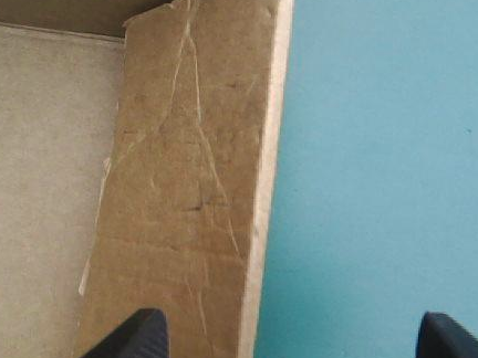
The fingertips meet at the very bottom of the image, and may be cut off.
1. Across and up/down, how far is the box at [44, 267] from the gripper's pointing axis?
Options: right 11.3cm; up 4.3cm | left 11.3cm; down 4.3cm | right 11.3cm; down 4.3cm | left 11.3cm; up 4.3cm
left 11.3cm; down 4.3cm
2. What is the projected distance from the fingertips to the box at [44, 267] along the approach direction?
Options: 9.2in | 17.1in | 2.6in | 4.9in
4.9in
